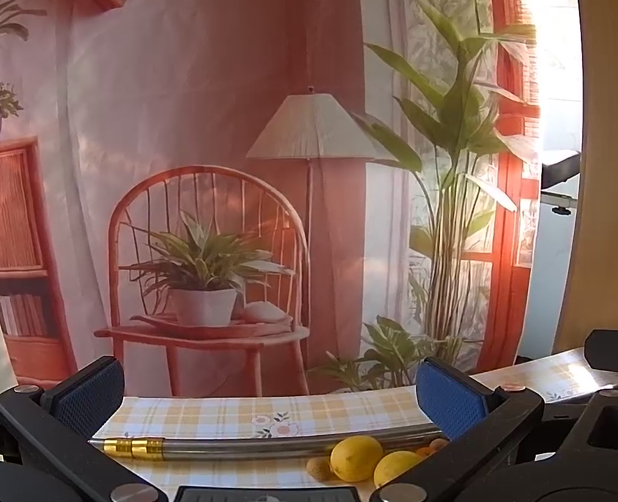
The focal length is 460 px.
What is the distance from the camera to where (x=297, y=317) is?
943 millimetres

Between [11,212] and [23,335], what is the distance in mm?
298

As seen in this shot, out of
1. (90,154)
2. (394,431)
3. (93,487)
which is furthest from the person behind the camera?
(90,154)

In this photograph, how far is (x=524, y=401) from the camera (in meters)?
0.09

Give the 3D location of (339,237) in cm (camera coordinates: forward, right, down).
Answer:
(89.6, 6.0, -2.7)

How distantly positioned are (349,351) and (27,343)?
75.3 cm

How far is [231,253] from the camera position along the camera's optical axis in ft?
2.92

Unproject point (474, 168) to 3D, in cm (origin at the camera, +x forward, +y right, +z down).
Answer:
(86.5, 33.4, -16.4)

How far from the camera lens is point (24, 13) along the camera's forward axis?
2.332 feet

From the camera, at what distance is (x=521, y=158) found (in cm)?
86.1

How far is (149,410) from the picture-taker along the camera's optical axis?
0.62m

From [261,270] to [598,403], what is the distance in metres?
0.84

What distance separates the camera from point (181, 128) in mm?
808

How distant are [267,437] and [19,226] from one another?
69.4 cm

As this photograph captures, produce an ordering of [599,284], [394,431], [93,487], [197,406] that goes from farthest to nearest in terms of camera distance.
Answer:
1. [599,284]
2. [197,406]
3. [394,431]
4. [93,487]

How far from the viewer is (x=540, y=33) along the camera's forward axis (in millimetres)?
786

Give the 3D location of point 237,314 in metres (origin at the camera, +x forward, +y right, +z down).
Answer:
(0.930, -0.147, 0.132)

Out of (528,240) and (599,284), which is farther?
(528,240)

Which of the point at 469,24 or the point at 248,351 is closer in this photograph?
the point at 469,24

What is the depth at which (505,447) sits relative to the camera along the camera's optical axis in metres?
0.07

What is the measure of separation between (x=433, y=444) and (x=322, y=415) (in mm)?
172

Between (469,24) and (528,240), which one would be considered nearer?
(469,24)

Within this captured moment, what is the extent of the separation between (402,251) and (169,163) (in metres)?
0.49
